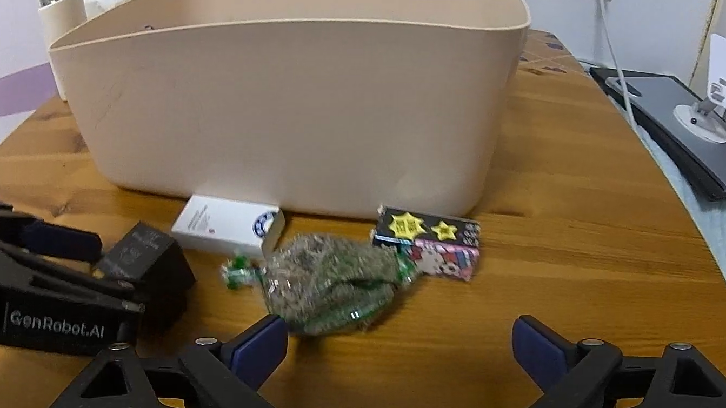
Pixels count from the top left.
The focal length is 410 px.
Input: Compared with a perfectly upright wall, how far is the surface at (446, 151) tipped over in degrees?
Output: 4
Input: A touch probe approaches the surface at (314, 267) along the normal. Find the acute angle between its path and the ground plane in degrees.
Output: 68
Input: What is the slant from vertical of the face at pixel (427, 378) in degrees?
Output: 90
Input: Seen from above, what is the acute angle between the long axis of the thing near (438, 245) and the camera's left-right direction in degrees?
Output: 15
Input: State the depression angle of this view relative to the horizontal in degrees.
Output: 41
